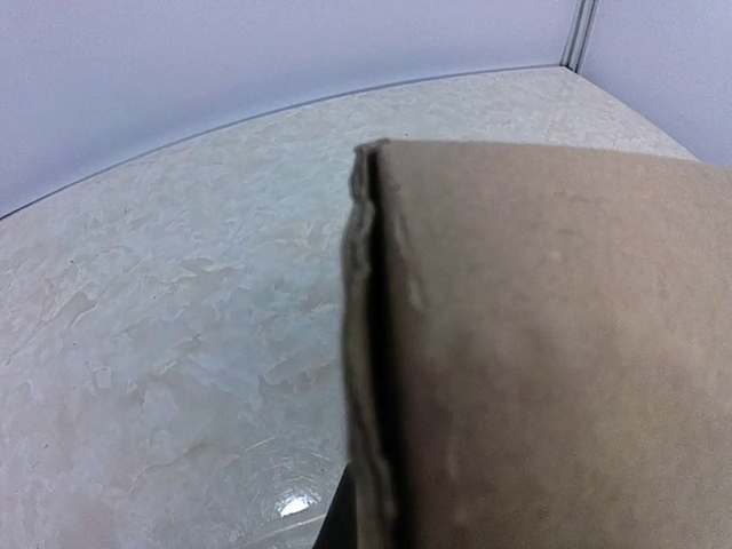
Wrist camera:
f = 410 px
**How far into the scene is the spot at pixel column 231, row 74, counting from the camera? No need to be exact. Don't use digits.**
forty-two centimetres

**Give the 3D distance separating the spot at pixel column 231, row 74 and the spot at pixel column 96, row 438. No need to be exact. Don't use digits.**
forty-one centimetres

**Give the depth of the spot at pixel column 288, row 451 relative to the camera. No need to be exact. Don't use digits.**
twenty-one centimetres

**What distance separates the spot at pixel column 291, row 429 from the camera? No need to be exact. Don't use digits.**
twenty-two centimetres

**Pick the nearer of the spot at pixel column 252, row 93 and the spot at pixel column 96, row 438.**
the spot at pixel column 96, row 438

